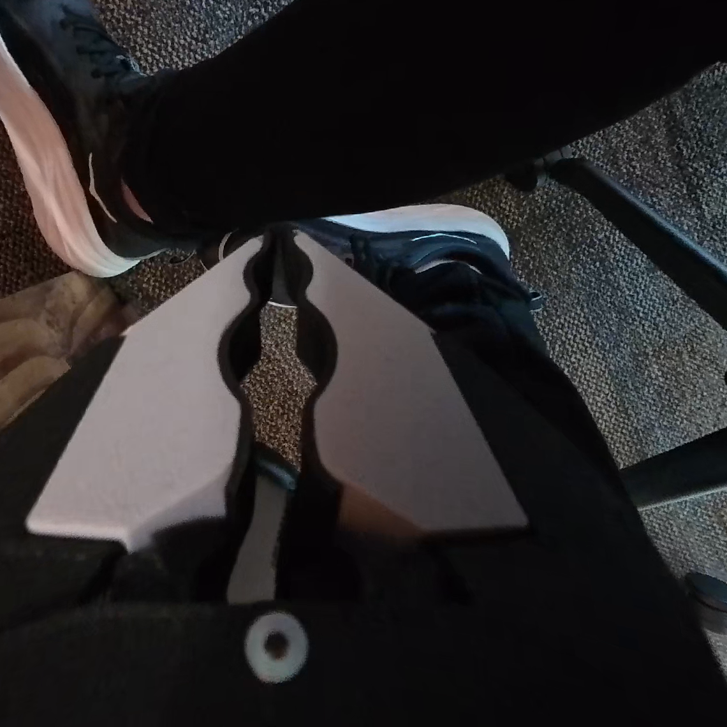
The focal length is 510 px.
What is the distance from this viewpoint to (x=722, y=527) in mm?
815

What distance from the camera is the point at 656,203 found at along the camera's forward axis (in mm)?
654

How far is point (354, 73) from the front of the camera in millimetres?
217

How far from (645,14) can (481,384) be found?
17.1 centimetres

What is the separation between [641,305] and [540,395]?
1.270 ft

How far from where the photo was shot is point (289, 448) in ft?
2.070

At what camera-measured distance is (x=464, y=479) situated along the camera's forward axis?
7.5cm

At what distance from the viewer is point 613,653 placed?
0.062 meters

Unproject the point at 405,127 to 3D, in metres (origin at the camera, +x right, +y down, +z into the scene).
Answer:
(0.018, -0.108, 0.224)

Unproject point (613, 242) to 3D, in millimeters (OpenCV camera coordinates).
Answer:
(288, -154, 652)

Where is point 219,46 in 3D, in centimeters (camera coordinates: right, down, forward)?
(-14.9, -33.0, 47.2)

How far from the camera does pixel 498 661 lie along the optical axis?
5.5 centimetres

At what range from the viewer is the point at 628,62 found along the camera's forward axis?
19.3 centimetres

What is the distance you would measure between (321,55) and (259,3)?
1.135ft

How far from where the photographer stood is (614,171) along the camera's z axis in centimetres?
62.8

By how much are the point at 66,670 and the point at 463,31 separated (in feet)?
0.738
